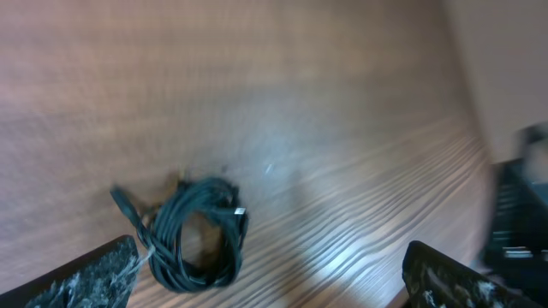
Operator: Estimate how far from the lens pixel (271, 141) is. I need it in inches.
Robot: Roughly 12.1 inches from the viewpoint.
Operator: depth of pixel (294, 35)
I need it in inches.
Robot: Maybe 13.9 inches.
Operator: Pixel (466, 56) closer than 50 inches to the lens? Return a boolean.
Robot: true
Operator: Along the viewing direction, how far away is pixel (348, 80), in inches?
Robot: Maybe 15.9 inches.
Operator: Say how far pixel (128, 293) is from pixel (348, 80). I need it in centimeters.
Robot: Somewhere around 38.2 centimeters.
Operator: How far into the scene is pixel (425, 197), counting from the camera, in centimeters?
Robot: About 47.9 centimeters.
